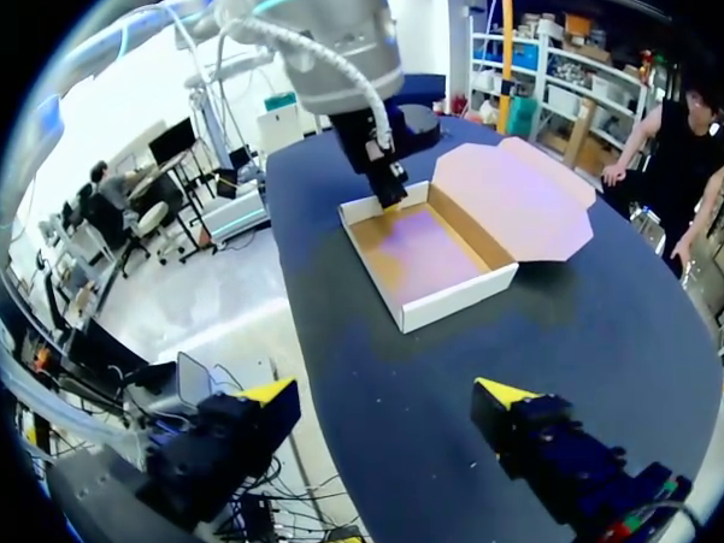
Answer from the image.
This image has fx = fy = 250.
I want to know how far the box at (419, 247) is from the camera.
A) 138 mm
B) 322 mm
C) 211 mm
B)
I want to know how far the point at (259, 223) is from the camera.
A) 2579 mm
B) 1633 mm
B)
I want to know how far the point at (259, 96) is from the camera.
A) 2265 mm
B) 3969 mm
A)
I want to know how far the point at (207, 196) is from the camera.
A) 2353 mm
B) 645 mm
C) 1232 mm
A)
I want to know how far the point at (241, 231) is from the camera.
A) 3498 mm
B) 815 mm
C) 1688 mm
C)
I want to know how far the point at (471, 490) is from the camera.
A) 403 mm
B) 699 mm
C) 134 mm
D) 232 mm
C)
